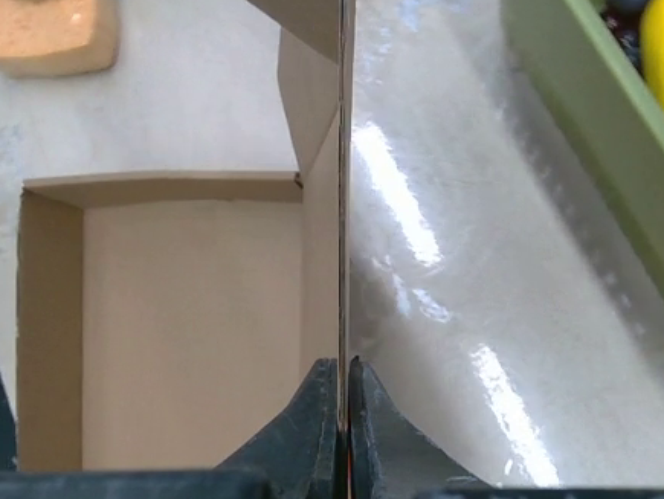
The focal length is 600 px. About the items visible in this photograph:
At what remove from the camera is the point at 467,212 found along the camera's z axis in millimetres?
429

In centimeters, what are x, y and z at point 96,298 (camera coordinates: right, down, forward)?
(-17.1, 3.6, 43.8)

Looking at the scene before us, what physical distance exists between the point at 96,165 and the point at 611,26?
1.293 feet

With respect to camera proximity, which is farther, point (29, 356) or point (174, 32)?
point (174, 32)

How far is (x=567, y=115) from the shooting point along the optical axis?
37.8 cm

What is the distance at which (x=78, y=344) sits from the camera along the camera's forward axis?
431 millimetres

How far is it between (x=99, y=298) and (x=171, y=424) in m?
0.11

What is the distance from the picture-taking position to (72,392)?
1.379 feet

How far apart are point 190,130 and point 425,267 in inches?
8.68

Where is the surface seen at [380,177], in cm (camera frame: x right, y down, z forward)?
(3.6, -5.3, 45.0)

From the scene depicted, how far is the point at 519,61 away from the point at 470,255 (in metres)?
0.15

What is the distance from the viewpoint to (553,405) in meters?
0.38

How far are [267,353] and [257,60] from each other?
239 millimetres

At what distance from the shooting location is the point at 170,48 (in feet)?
1.70

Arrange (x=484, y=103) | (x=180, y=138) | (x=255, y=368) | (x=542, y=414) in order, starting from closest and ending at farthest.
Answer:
(x=542, y=414)
(x=255, y=368)
(x=484, y=103)
(x=180, y=138)

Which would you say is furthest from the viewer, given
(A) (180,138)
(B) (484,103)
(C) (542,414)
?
(A) (180,138)

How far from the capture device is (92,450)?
0.42 m

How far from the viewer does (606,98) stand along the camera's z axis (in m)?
0.29

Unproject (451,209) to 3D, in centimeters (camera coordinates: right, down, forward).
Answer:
(8.5, -2.8, 43.2)

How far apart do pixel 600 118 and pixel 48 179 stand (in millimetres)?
344

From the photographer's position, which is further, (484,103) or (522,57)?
(484,103)

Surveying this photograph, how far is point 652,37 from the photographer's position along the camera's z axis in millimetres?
309
